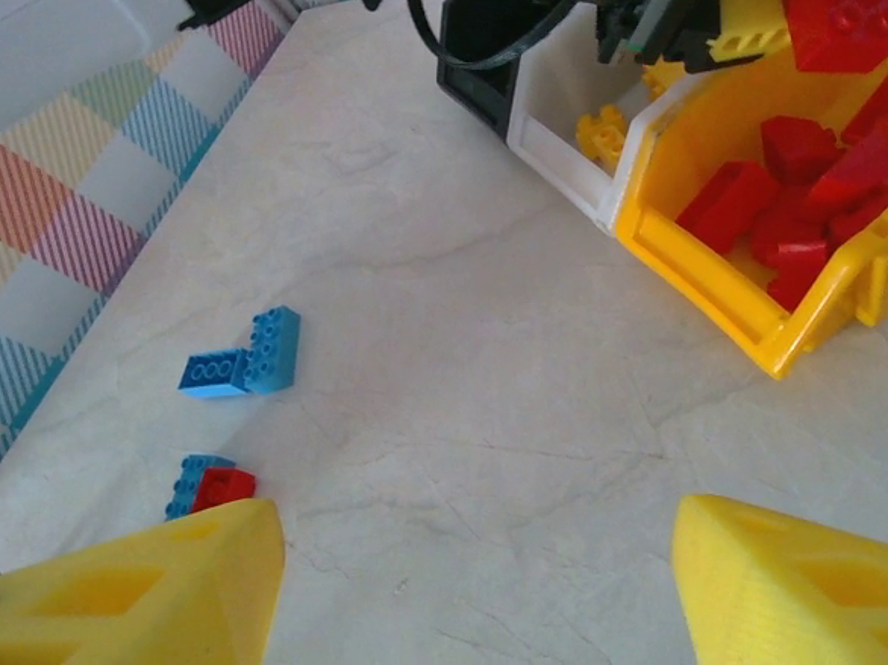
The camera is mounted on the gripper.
If you ran np.fliplr on the photo, which side would the blue lego seen at (215, 373) appear on, right or left?
A) left
B) right
B
If the photo were flipped vertically, which side would the yellow-orange bin seen at (706, 131) be on, right or left?
A) left
B) right
B
To centre the yellow-orange bin seen at (706, 131) by trimming the frame, which side should I trim, left or right?
A) left
B) right
A
